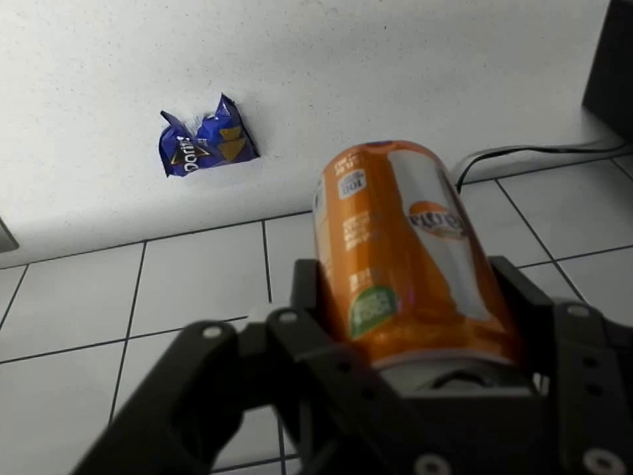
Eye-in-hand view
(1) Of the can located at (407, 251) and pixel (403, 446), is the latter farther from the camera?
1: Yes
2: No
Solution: 2
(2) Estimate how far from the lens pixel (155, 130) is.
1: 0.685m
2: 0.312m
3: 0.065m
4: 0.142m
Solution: 1
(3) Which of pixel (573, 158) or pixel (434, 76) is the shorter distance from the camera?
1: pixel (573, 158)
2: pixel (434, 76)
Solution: 2
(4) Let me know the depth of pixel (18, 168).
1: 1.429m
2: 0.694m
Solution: 2
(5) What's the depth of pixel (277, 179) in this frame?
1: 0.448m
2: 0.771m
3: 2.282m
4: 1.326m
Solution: 2
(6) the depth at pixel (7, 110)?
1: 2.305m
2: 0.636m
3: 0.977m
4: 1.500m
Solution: 2
